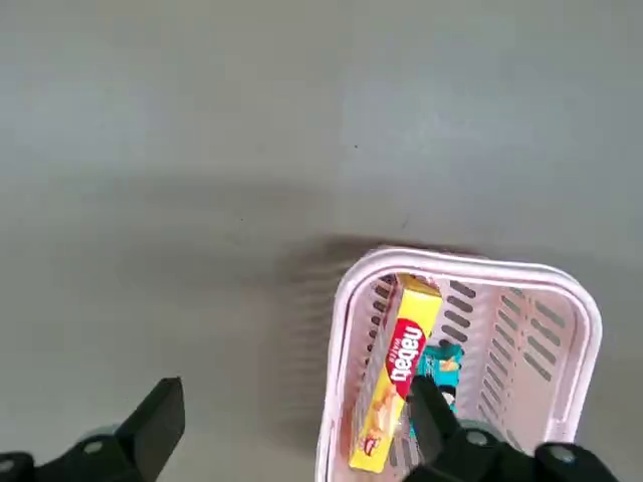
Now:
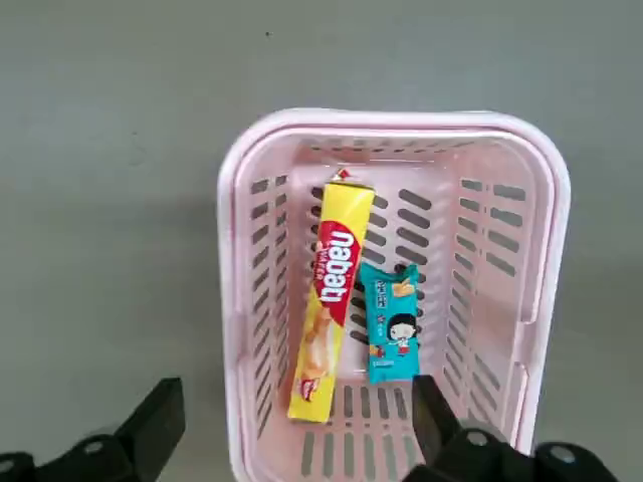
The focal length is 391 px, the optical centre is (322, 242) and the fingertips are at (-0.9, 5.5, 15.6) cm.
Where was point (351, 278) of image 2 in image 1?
[416, 363]
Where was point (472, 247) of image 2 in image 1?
[511, 341]
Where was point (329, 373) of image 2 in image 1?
[388, 435]
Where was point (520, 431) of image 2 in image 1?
out of view
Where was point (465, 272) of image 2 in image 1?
[503, 359]
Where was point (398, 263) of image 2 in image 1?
[442, 338]
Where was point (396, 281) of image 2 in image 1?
[443, 358]
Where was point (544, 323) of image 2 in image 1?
[572, 423]
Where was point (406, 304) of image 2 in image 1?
[450, 378]
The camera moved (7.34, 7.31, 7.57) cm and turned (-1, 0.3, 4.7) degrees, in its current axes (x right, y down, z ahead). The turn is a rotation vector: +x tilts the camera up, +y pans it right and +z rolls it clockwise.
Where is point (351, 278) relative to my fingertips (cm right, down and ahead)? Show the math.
Match in image 1: (416, 363)
Lens distortion: small
With the camera's turn undone = (416, 363) rotated by (1, -0.3, -4.7) degrees = (423, 347)
Parallax in x = 423 - 351 = 72 px
Pixels from centre = 423 - 322 = 101 px
Depth = (focal length · move right - pixels from centre · move ahead) / parallax = (391 · 7.34 - 101 · 7.57) / 72 = (2869.94 - 764.57) / 72 = 2105.37 / 72 = 29.2 cm
Right of the camera = (x - centre x) · depth / focal length = (351 - 322) · 29.2 / 391 = 2.2 cm
Down from the camera = (y - centre y) · depth / focal length = (278 - 242) · 29.2 / 391 = 2.7 cm
Offset = (right, down, depth) - fingertips = (2.2, 2.7, 29.2) - (-0.9, 5.5, 15.6) = (3.1, -2.8, 13.6) cm
Between the fingers? no
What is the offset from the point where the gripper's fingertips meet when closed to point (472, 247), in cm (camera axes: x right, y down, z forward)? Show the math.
Match in image 1: (511, 341)
Lens distortion: small
With the camera's turn undone = (511, 341) rotated by (1, -0.3, -4.7) degrees = (515, 318)
Parallax in y = 318 - 247 = 71 px
Pixels from centre = 318 - 242 = 76 px
Depth = (focal length · move down - pixels from centre · move ahead) / parallax = (391 · 7.31 - 76 · 7.57) / 71 = (2858.21 - 575.32) / 71 = 2282.89 / 71 = 32.2 cm
Right of the camera = (x - centre x) · depth / focal length = (472 - 322) · 32.2 / 391 = 12.4 cm
Down from the camera = (y - centre y) · depth / focal length = (247 - 242) · 32.2 / 391 = 0.4 cm
Offset = (right, down, depth) - fingertips = (12.4, 0.4, 32.2) - (-0.9, 5.5, 15.6) = (13.3, -5.1, 16.6) cm
Between the fingers? no
